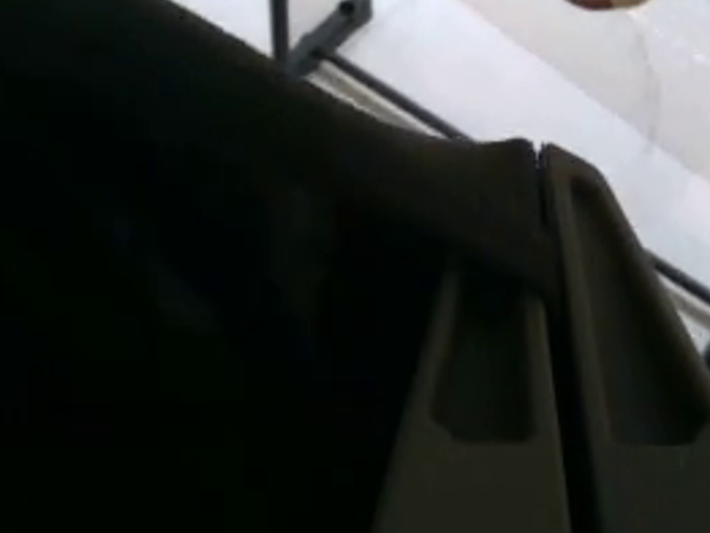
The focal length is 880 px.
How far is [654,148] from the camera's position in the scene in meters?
1.163

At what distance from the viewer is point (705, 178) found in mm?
1144

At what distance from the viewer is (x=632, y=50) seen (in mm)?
1232

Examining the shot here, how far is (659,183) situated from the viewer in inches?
44.88

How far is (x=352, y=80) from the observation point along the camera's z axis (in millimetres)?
1206

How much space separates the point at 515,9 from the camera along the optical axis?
4.114 feet

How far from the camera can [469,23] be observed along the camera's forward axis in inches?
48.83

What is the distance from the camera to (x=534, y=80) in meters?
1.202
